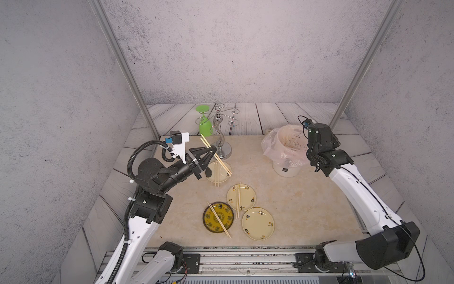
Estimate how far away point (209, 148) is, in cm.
54.8
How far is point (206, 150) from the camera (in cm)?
54.3
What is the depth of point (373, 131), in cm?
86.5
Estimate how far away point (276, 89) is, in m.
1.019
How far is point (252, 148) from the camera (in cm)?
117.5
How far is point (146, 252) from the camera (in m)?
0.725
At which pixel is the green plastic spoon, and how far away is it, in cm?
(205, 124), 103.6 cm
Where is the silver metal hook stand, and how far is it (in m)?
(219, 110), 0.910 m
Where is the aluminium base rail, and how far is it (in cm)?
(214, 264), 75.7 cm
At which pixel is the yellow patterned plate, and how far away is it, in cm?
(224, 213), 88.6 cm
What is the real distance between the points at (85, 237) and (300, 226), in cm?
89.1
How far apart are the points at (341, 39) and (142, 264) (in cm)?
119.8
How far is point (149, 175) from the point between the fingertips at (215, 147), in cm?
21.1
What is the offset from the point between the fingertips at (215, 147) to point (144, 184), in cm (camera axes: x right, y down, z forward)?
-15.5, 8.7, -14.4
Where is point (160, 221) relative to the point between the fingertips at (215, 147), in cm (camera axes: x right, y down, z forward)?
-14.1, 19.9, -8.5
